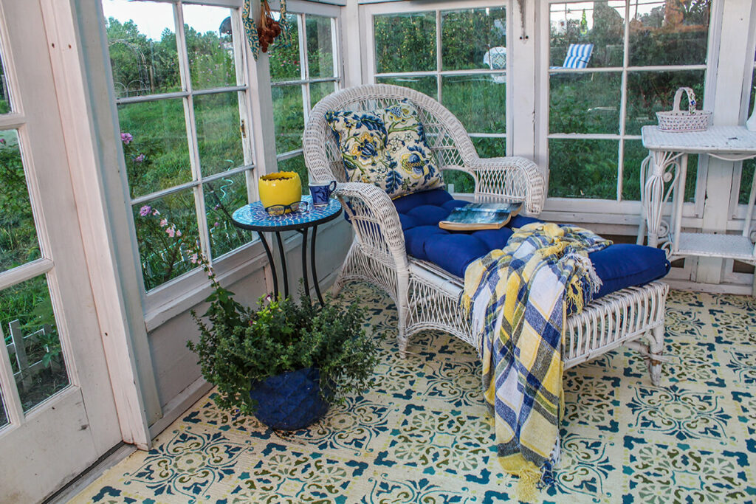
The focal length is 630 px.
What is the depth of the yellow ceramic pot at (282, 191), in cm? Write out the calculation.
Endpoints: (258, 189), (301, 189)
Actual size ~ 16.5 cm
Size in the image = 301 - 258 = 43 px
Distance = focal length * actual size / size in the image = 630 * 16.5 / 43 = 241.7 cm
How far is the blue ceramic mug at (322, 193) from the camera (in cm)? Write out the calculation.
Endpoints: (309, 187), (335, 187)
Actual size ~ 10.6 cm
Size in the image = 335 - 309 = 26 px
Distance = focal length * actual size / size in the image = 630 * 10.6 / 26 = 256.8 cm
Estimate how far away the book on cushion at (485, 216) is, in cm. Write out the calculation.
Endpoints: (446, 217), (518, 214)
Actual size ~ 30.4 cm
Size in the image = sqrt((518 - 446)**2 + (217 - 214)**2) = 72 px
Distance = focal length * actual size / size in the image = 630 * 30.4 / 72 = 266.0 cm
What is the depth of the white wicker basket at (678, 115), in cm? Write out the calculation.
Endpoints: (655, 113), (711, 113)
Actual size ~ 24.9 cm
Size in the image = 711 - 655 = 56 px
Distance = focal length * actual size / size in the image = 630 * 24.9 / 56 = 280.1 cm
